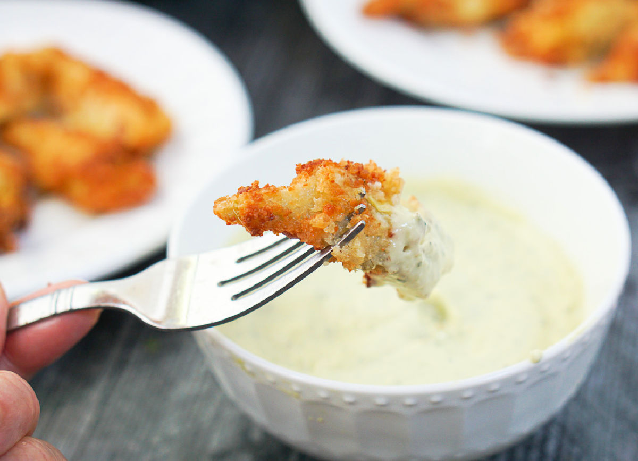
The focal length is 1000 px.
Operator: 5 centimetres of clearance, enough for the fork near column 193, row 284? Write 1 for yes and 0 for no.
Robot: 1
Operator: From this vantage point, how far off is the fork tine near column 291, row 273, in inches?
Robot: 10.9 inches
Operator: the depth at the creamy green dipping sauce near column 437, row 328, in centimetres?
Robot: 32.4 centimetres
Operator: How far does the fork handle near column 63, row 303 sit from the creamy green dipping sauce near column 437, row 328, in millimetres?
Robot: 118 millimetres
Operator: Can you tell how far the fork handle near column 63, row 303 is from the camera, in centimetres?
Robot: 30.3 centimetres
